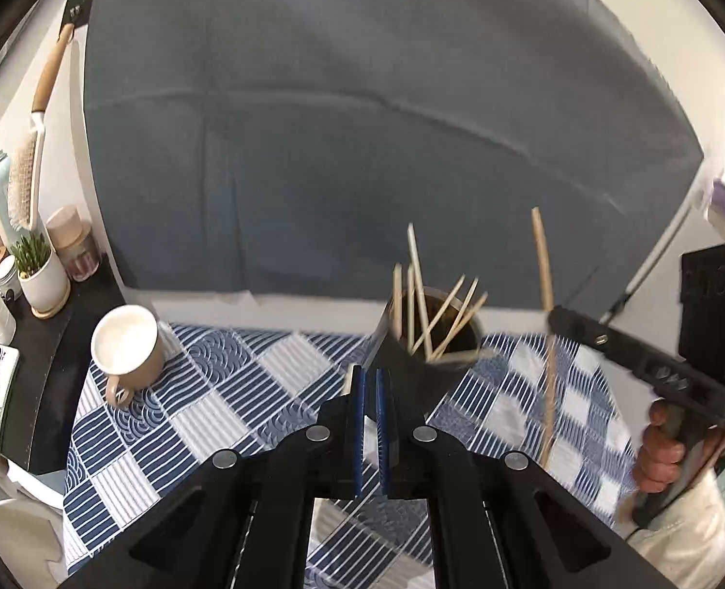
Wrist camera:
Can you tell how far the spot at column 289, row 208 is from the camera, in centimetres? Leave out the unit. 35.4
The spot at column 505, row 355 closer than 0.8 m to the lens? Yep
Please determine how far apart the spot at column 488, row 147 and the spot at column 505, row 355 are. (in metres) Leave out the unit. 0.362
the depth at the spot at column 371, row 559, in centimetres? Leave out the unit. 23.1
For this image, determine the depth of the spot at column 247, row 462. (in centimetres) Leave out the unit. 6.8
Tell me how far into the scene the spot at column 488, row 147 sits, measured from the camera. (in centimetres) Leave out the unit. 31.9
